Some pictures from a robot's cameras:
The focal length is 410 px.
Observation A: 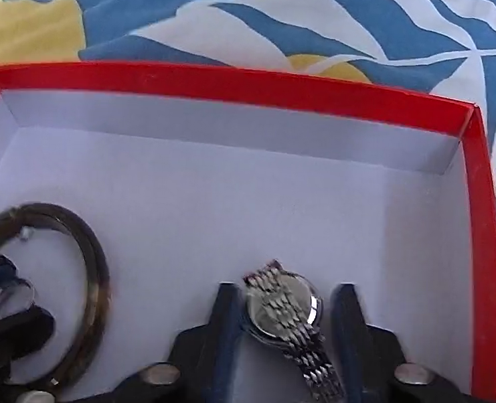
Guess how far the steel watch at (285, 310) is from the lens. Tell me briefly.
Depth: 0.115 metres.

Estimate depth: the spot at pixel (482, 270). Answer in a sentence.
Its depth is about 0.097 metres.

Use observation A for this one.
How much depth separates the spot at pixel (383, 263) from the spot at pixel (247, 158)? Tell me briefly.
0.025 metres.

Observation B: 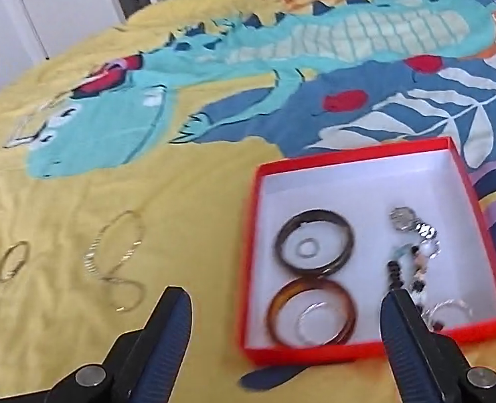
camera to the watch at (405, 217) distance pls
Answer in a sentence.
That's 0.359 metres.

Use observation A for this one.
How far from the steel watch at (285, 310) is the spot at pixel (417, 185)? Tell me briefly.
Just about 0.065 metres.

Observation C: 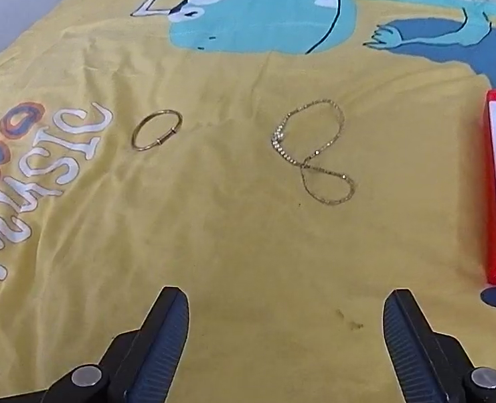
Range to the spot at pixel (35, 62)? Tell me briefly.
Estimated at 0.714 metres.

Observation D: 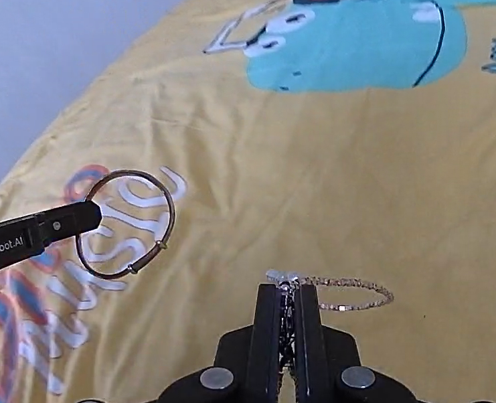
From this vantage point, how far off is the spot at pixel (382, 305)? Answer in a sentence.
I'd say 0.260 metres.

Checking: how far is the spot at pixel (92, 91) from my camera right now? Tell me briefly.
About 0.949 metres from the camera.

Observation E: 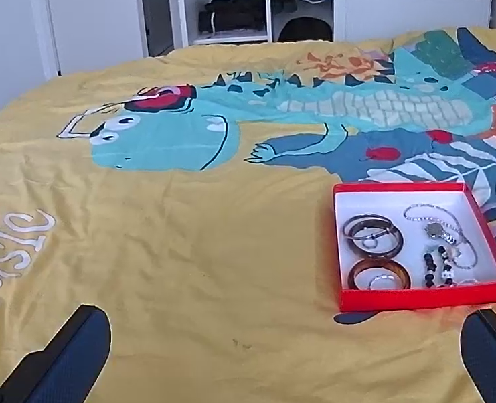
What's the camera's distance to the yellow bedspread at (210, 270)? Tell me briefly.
0.513 metres or so.

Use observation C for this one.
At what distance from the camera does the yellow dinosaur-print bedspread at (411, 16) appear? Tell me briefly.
0.543 metres.

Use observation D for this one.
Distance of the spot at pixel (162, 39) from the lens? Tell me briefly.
Roughly 0.915 metres from the viewpoint.

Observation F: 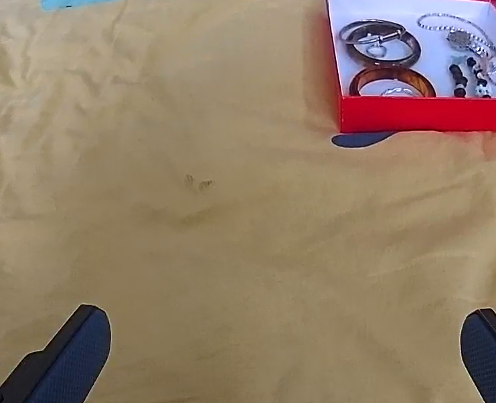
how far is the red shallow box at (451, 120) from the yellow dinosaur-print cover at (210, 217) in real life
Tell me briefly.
Looks like 0.196 metres.

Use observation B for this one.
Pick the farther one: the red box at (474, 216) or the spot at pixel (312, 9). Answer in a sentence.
I think the spot at pixel (312, 9).

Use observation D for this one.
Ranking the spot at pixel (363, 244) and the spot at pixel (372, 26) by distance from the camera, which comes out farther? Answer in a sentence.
The spot at pixel (372, 26) is deeper.

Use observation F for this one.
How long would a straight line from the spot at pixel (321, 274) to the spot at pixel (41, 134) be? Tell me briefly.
Around 0.296 metres, point to point.

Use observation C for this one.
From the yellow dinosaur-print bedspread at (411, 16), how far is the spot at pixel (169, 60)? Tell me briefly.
Roughly 0.370 metres in a straight line.

